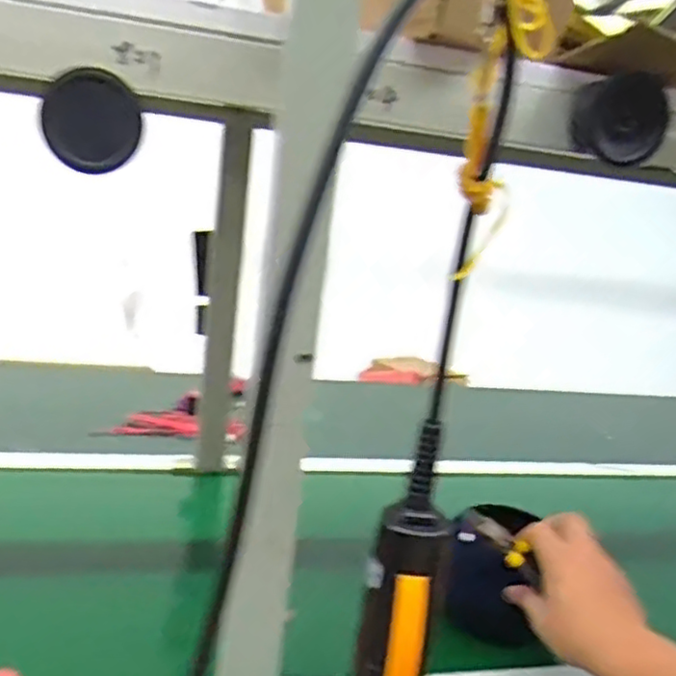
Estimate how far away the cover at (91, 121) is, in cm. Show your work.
Opposite edges: (91, 67), (91, 174)
True span ≈ 6.6 cm
Span in pixels = 174 - 67 = 107 px
Focal length ≈ 700 px
Depth = focal length × true span / span in pixels = 700 × 6.6 / 107 = 43.2 cm
